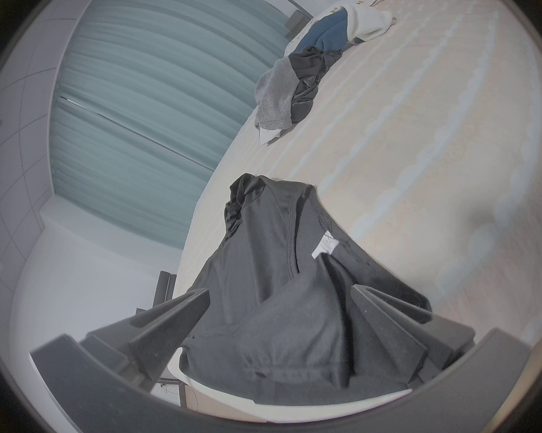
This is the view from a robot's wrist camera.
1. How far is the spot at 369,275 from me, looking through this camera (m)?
0.103m
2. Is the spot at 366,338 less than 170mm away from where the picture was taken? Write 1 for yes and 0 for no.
1
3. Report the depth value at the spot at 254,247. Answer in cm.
24.5cm
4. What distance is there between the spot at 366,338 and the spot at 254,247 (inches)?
7.5in
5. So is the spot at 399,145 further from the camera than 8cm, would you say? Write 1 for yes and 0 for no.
1
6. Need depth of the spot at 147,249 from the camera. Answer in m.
2.033m
